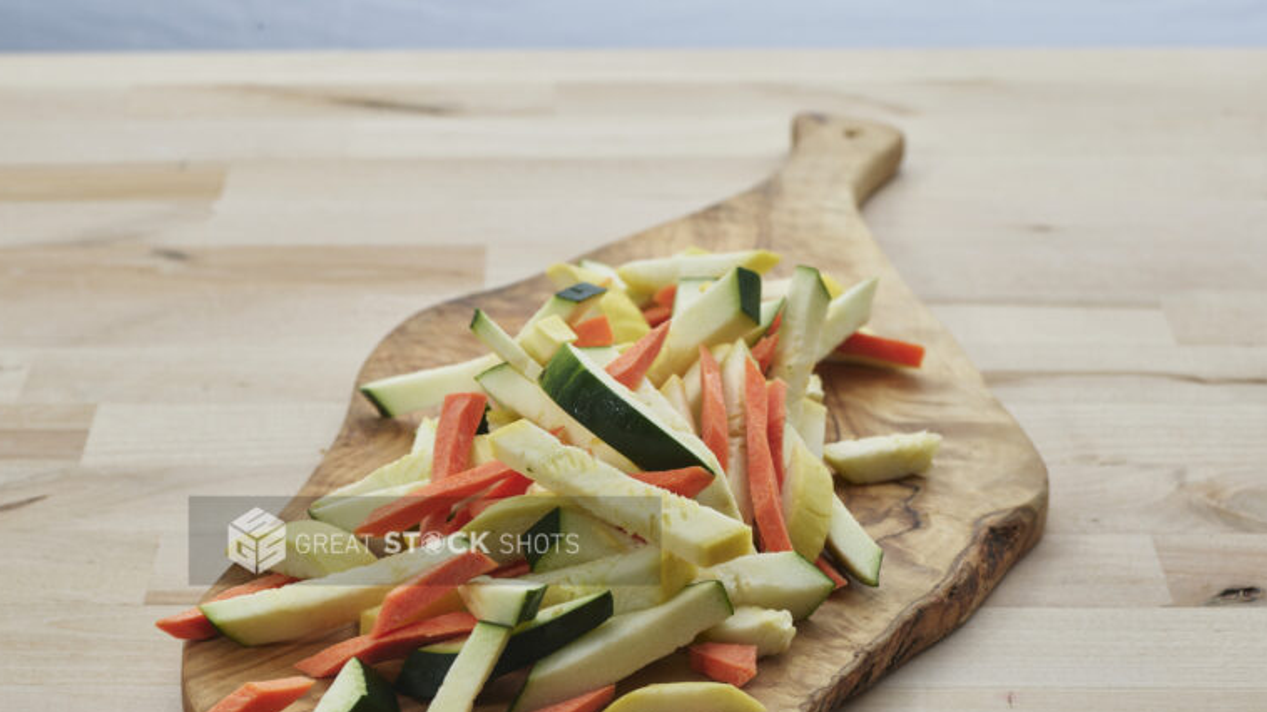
[request] Distance of the board handle at <841, 157> from the lens, in inches?
[reply] 42.0 inches
[request] What's the camera's distance to the olive wood serving board at <796, 689>, in inches?
[reply] 30.6 inches
